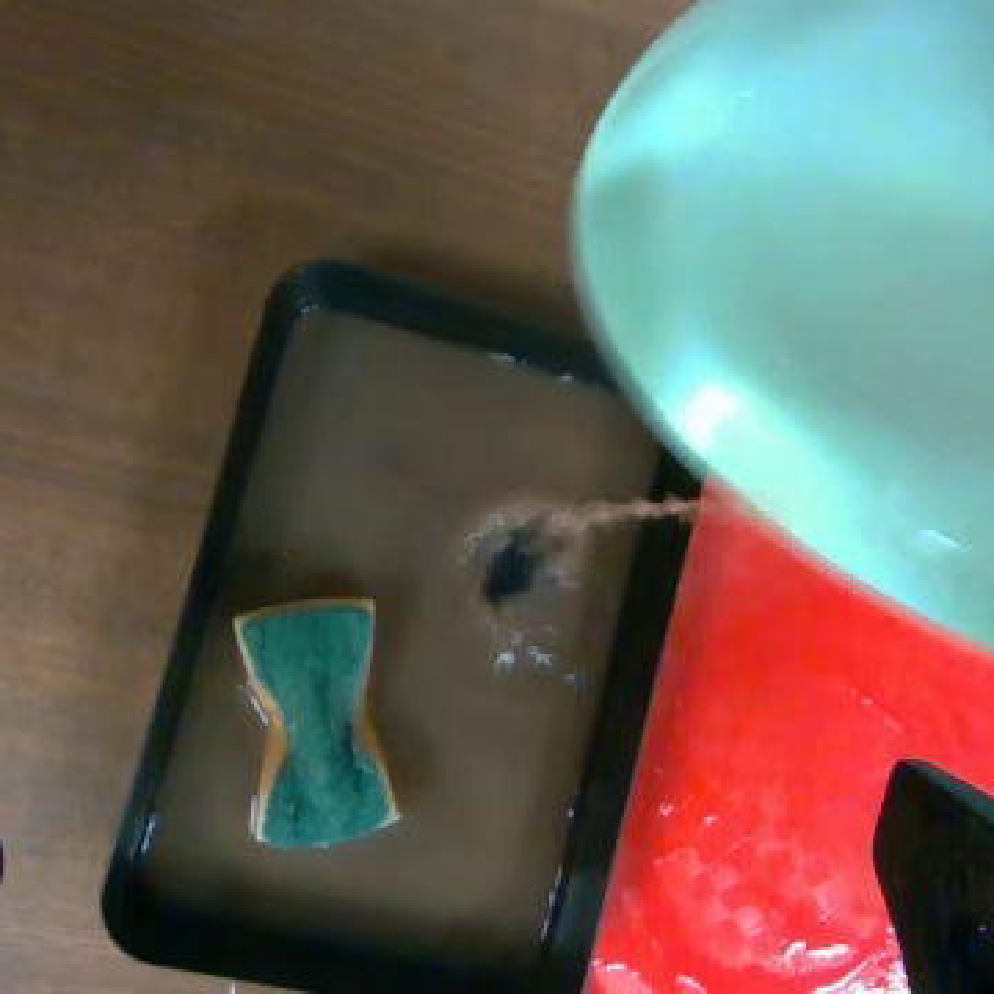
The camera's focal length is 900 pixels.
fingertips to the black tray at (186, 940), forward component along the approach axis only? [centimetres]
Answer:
approx. 16.3 cm
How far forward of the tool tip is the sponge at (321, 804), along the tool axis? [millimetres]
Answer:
approx. 187 mm
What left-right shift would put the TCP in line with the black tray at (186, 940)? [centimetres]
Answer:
left by 9.9 cm
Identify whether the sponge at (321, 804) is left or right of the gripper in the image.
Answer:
left
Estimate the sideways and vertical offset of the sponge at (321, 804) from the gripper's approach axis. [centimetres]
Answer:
left by 4.7 cm, down by 18.6 cm
